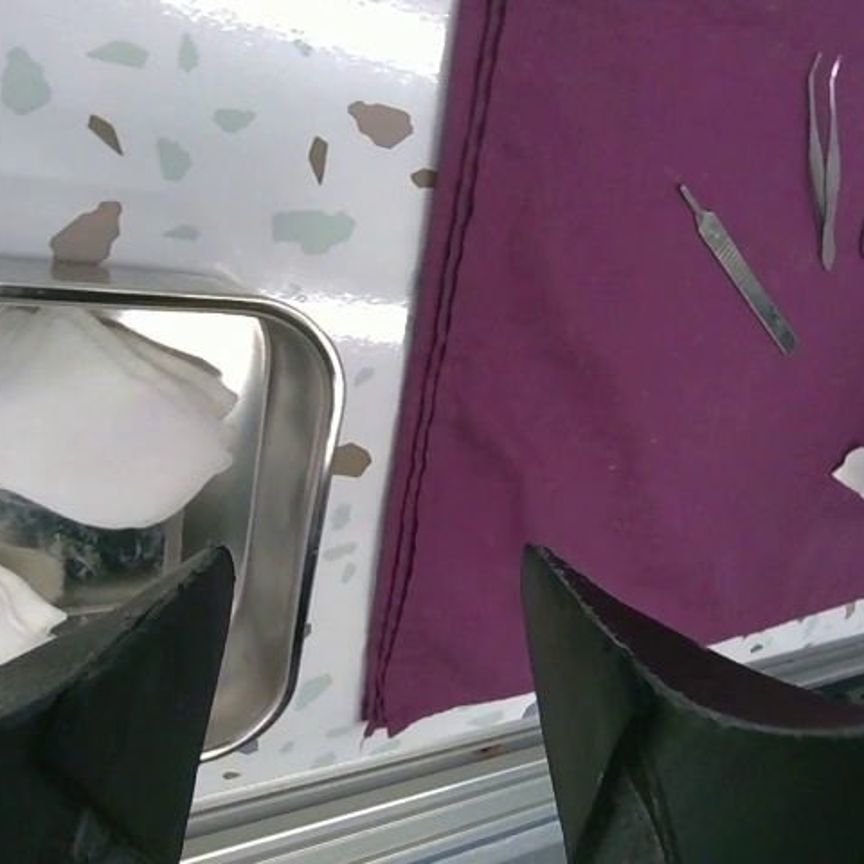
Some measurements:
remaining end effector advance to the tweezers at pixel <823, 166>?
About 20cm.

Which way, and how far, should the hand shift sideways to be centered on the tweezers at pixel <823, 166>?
Right 18cm.

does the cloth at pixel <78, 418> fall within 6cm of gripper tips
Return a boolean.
False

